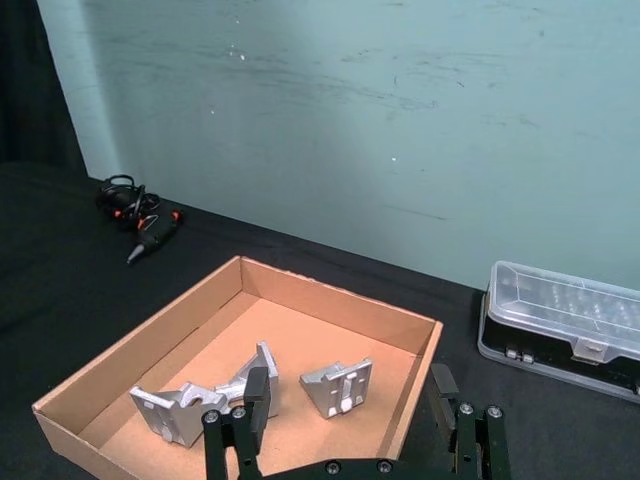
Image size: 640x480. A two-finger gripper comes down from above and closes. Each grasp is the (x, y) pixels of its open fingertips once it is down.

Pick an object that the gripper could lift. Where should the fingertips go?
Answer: [[302, 428], [380, 374]]

